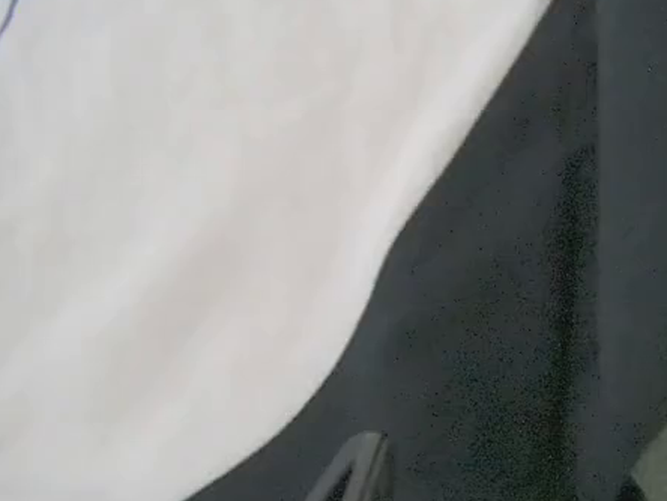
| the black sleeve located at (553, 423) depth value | 12.1 centimetres |
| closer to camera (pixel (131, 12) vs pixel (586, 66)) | pixel (586, 66) |
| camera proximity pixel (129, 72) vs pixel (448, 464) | pixel (448, 464) |
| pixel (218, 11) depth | 16.8 centimetres |
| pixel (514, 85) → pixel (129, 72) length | 8.1 centimetres |
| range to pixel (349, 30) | 15.4 centimetres |
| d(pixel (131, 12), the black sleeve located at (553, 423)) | 12.2 centimetres |
